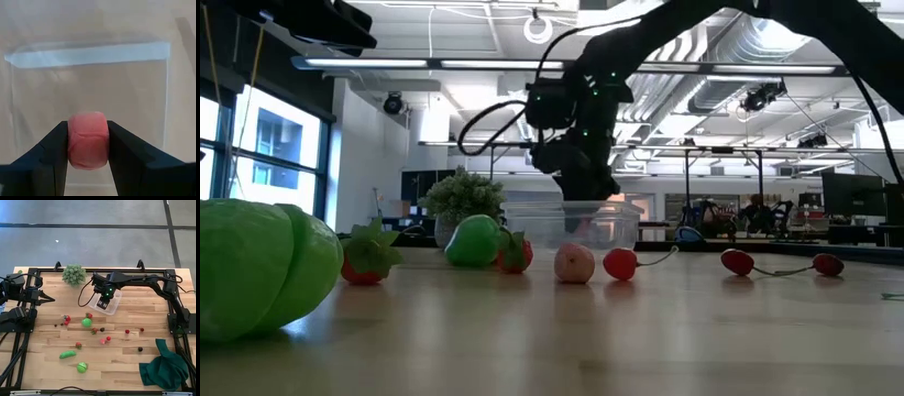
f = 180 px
- need distance the spot at (130,135) to the red berry near (87,140)
(in centimeters) No need to be exact. Spell it out.
- two centimetres
- From this vantage point, how far off is the red berry near (87,140) in centimeters? No need to be exact. Spell it out.
- nine centimetres
- What depth would a depth sensor at the camera report for the spot at (132,151) in centimeters? No need to be exact. Spell it out.
- seven centimetres
- Which one is closer to the lens, the spot at (31,58) or the spot at (130,135), in this image?
- the spot at (130,135)
- Give the depth of the spot at (118,110) relative to the camera. (in centimeters) No need to be exact. Spell it out.
- fourteen centimetres
- What's the depth of the spot at (38,33) in this frame in centimeters? No need to be exact. Spell it out.
- thirteen centimetres
- Find the distance between the spot at (143,52) and the camera. (in centimeters) No need to be exact. Spell it out.
- thirteen centimetres
